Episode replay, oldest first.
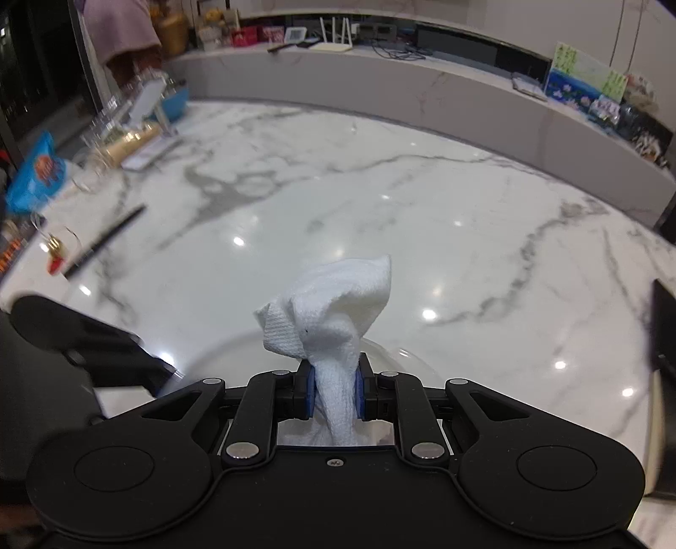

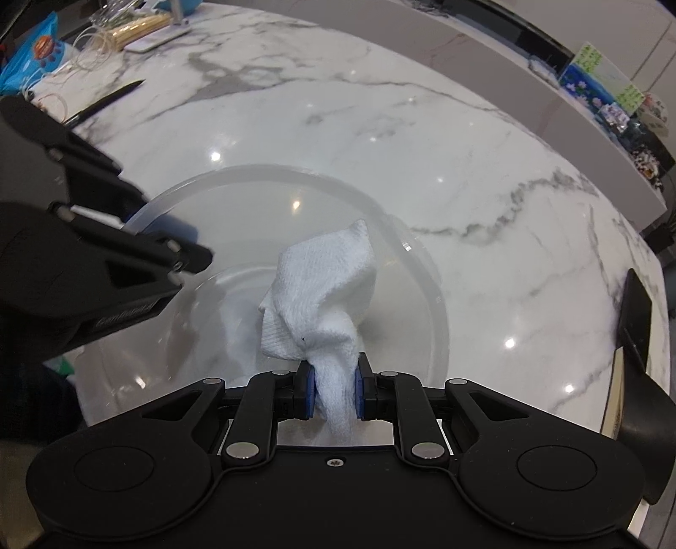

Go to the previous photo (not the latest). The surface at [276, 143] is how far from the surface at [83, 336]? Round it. 39 cm
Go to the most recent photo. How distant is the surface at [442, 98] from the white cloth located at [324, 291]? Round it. 38 cm
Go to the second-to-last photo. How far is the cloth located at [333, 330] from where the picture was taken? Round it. 12 cm
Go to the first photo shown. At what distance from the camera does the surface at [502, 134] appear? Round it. 110 cm
